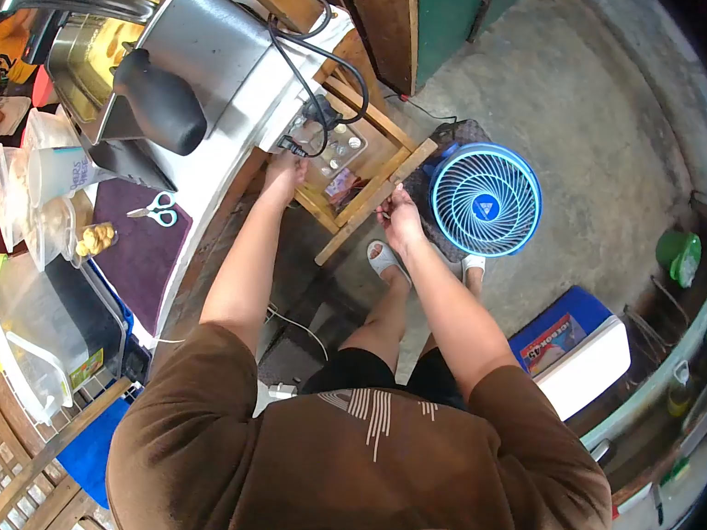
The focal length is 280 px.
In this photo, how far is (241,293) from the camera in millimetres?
359

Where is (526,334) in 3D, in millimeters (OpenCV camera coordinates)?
(887, 334, 1208)

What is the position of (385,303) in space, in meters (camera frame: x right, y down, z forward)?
(0.114, 0.138, 1.003)

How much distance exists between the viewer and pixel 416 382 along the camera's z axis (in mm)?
639

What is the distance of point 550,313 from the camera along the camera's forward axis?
1.26 metres

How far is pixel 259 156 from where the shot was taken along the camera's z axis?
353mm

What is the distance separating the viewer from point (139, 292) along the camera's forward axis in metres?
0.42

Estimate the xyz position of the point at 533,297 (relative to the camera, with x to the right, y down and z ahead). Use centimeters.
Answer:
(88.8, 14.3, 117.8)

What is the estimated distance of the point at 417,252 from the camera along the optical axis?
16.87 inches

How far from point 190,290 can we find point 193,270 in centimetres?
7.9

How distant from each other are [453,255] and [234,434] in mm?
639

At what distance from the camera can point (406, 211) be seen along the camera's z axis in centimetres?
45.9

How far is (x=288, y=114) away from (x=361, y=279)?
0.95m

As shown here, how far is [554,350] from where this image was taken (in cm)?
91.6

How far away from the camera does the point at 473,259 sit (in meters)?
1.09

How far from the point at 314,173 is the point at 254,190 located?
16.9 centimetres

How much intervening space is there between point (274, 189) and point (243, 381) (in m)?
0.28
